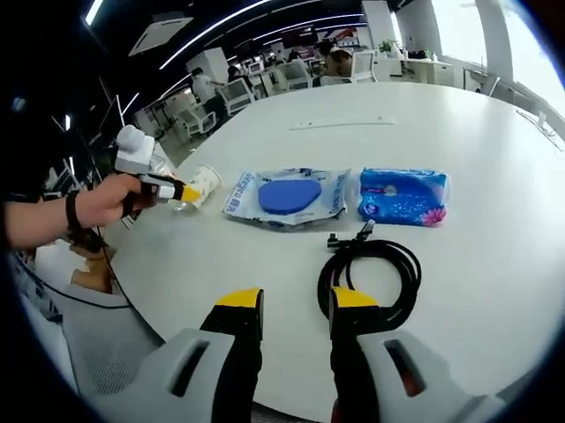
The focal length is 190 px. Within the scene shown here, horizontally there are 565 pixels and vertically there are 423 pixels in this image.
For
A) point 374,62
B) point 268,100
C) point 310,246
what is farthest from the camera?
point 374,62

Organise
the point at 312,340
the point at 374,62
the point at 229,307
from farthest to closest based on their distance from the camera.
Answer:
the point at 374,62, the point at 312,340, the point at 229,307

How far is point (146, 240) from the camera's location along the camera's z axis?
14.10 inches

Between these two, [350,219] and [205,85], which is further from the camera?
[205,85]

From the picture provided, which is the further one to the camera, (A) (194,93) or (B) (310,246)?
(A) (194,93)

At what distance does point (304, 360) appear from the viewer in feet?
0.44

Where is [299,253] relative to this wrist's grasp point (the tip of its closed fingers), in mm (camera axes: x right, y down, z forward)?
(0, 3, 99)

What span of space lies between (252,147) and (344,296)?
0.48m

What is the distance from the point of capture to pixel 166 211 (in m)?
0.41

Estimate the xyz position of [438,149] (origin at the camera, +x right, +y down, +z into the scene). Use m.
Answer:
(0.297, -0.115, 0.276)

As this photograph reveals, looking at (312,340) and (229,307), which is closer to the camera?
(229,307)

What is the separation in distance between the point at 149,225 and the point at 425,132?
2.407ft

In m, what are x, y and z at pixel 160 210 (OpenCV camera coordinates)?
(-0.369, 0.011, 0.435)

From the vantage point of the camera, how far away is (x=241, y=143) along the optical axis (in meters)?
0.55

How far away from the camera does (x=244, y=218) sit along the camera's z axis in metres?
0.30

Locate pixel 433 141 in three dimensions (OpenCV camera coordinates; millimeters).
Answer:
(309, -140, 297)

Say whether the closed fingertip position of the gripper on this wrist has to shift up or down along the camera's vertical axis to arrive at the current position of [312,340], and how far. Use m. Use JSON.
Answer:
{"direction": "down", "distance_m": 0.078}

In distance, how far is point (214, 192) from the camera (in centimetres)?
39.0

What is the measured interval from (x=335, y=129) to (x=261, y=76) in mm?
3580

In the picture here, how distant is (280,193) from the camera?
300mm

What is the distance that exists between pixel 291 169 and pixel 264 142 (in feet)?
0.68

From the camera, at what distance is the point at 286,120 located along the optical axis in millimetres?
579

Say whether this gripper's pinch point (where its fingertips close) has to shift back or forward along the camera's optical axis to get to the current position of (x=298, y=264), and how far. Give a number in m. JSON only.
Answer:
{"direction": "forward", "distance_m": 0.088}

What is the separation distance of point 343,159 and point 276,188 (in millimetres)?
138

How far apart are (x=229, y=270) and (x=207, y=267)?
0.143ft

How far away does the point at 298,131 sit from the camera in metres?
0.48

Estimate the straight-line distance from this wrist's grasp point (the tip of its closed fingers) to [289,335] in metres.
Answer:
0.09
